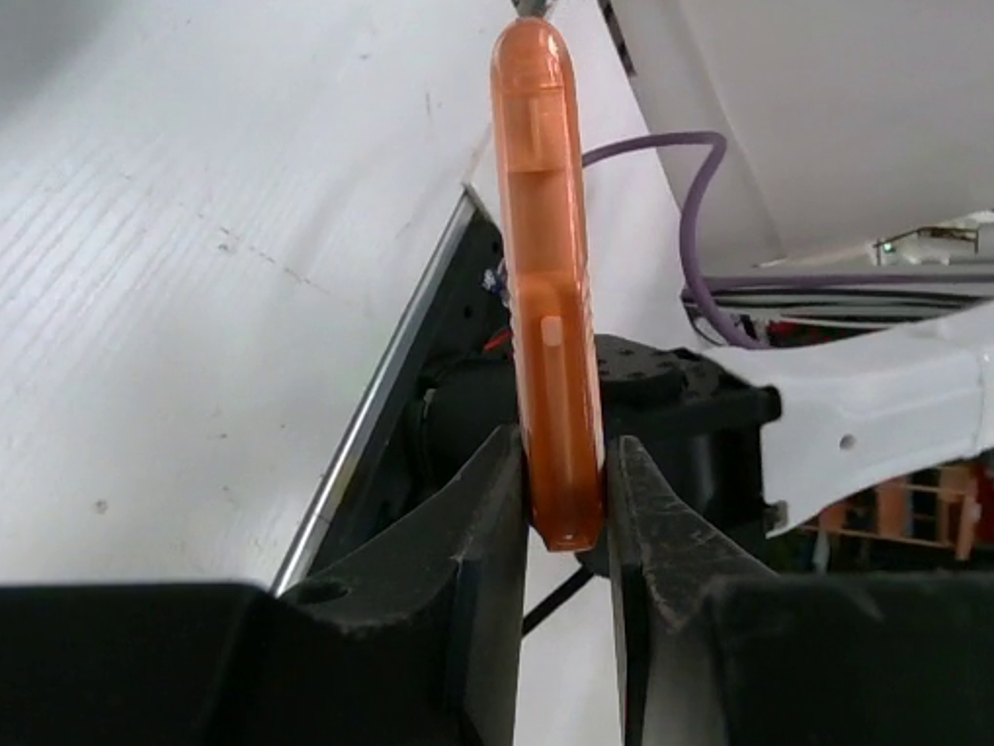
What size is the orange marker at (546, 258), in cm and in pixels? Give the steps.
Actual size: about 8.2 cm
Opposite edges: (526, 17), (572, 549)
Apparent size = sqrt((572 - 526)^2 + (549 - 17)^2) = 534 px
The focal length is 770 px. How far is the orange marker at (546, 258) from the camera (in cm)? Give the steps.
Depth = focal length * actual size / apparent size = 770 * 8.2 / 534 = 11.8 cm
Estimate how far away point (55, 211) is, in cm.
20.4
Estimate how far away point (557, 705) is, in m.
0.458
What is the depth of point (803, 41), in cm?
49.8
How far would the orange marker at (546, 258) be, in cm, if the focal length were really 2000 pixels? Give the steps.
Depth = focal length * actual size / apparent size = 2000 * 8.2 / 534 = 30.7 cm
